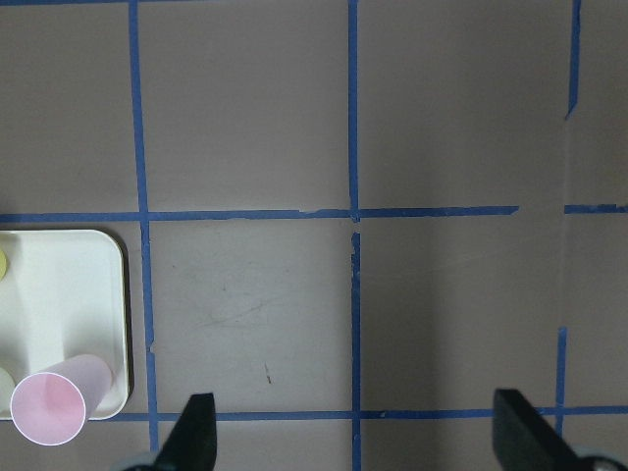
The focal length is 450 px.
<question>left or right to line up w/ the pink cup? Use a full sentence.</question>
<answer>Relative to my fingers, the pink cup is on my left.</answer>
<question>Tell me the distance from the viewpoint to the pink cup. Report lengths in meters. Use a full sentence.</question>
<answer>The camera is separated from the pink cup by 0.476 m.</answer>
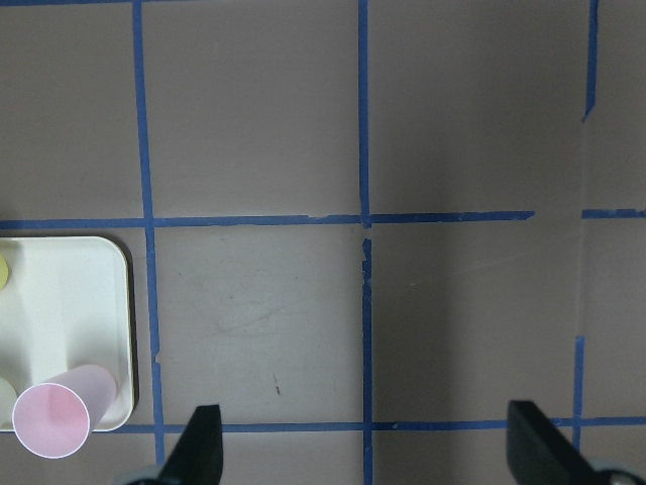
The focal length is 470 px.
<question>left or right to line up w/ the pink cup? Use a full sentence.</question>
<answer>Relative to my fingers, the pink cup is on my left.</answer>
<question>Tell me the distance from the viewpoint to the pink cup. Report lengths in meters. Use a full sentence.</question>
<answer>The camera is separated from the pink cup by 0.472 m.</answer>
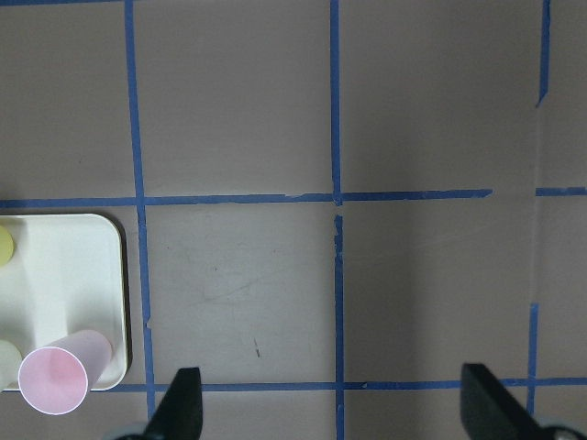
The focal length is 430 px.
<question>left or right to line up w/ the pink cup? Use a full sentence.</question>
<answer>Relative to my fingers, the pink cup is on my left.</answer>
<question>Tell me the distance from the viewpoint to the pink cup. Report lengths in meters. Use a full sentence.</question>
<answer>The camera is separated from the pink cup by 0.473 m.</answer>
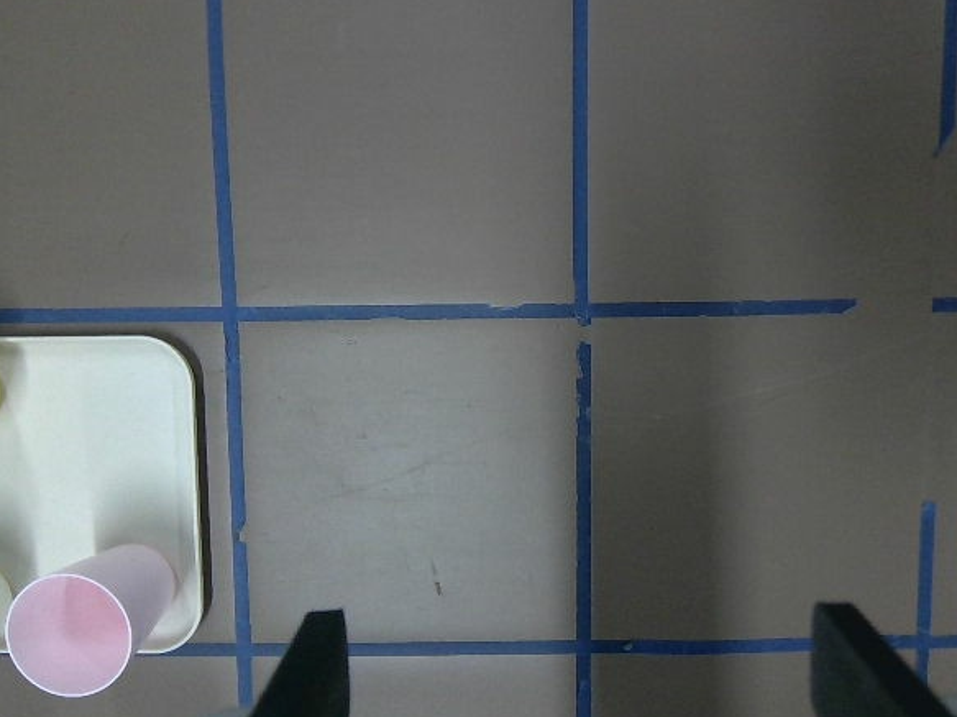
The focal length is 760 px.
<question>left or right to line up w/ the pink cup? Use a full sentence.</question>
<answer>Relative to my fingers, the pink cup is on my left.</answer>
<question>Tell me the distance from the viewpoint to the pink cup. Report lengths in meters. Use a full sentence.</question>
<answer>The camera is separated from the pink cup by 0.476 m.</answer>
